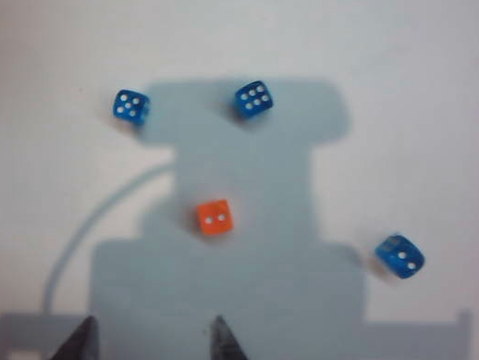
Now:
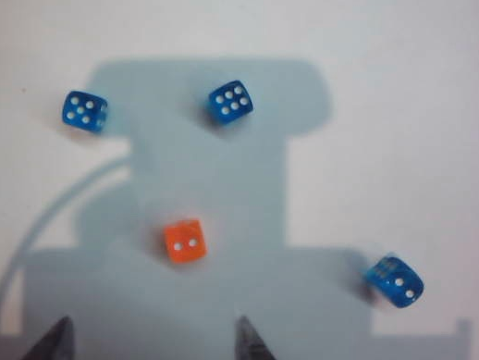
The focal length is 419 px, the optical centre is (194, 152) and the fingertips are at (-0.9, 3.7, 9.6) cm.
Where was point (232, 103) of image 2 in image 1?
[255, 99]
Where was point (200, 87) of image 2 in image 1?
[228, 88]
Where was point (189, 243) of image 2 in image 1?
[218, 218]
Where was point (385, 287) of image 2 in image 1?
[389, 260]
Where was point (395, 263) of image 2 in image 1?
[399, 240]
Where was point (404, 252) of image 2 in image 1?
[409, 233]
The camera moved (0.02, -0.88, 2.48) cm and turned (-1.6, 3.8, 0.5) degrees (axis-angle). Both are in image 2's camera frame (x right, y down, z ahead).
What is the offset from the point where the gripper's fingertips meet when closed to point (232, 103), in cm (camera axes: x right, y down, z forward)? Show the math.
Same point in image 1: (255, 99)
Lens distortion: small
Without the rotation = (255, 99) rotated by (1.6, -3.8, -0.5) degrees = (227, 87)
Shift in y = 87 − 103 = -16 px
Pixels from centre = 87 − 152 = -65 px
Depth = (focal length × move down − pixels from centre × move ahead) / shift = (419 × (-0.88) − (-65) × 2.48) / (-16) = (-368.72 − (-161.2)) / (-16) = -207.52 / (-16) = 13.0 cm
Right of the camera = (x − centre x) × depth / focal length = (232 − 194) × 13.0 / 419 = 1.2 cm
Down from the camera = (y − centre y) × depth / focal length = (103 − 152) × 13.0 / 419 = -1.5 cm
From the fingertips = (right, down, depth) − fingertips = (1.2, -1.5, 13.0) − (-0.9, 3.7, 9.6) = (2.1, -5.2, 3.4) cm
If I closed now, would that point be between the fingertips? no
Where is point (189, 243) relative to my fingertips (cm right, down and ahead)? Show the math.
Same point in image 1: (218, 218)
Lens distortion: small
Without the rotation = (218, 218) rotated by (1.6, -3.8, -0.5) degrees = (191, 206)
Shift in y = 206 − 243 = -37 px
Pixels from centre = 206 − 152 = 54 px
Depth = (focal length × move down − pixels from centre × move ahead) / shift = (419 × (-0.88) − 54 × 2.48) / (-37) = (-368.72 − 133.92) / (-37) = -502.64 / (-37) = 13.6 cm
Right of the camera = (x − centre x) × depth / focal length = (189 − 194) × 13.6 / 419 = -0.2 cm
Down from the camera = (y − centre y) × depth / focal length = (243 − 152) × 13.6 / 419 = 3.0 cm
From the fingertips = (right, down, depth) − fingertips = (-0.2, 3.0, 13.6) − (-0.9, 3.7, 9.6) = (0.7, -0.7, 4.0) cm
If I closed now, would that point be between the fingertips? no
